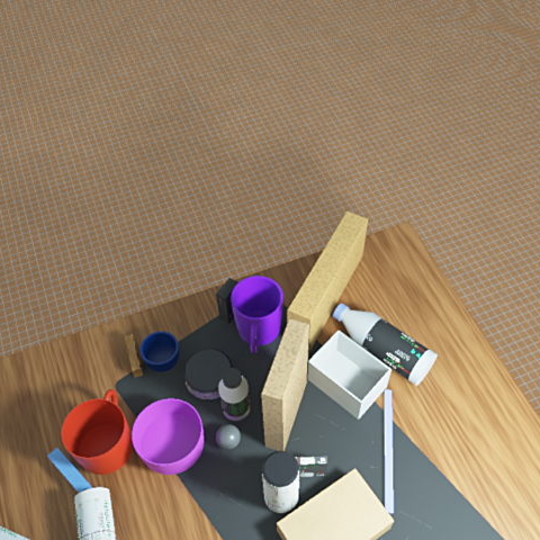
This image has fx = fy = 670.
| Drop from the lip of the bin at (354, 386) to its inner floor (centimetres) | 7 cm |
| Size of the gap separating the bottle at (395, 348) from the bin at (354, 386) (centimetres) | 2 cm |
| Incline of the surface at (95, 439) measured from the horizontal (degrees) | 0 deg |
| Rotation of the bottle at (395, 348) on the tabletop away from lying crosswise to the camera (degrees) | 40 deg |
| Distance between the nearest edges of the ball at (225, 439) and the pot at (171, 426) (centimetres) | 2 cm |
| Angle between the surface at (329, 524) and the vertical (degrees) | 90 deg |
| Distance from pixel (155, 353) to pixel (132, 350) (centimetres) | 4 cm |
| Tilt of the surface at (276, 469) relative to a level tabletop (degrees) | 0 deg |
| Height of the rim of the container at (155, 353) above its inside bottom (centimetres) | 3 cm |
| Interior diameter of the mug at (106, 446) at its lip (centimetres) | 9 cm |
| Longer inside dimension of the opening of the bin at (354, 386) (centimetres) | 11 cm |
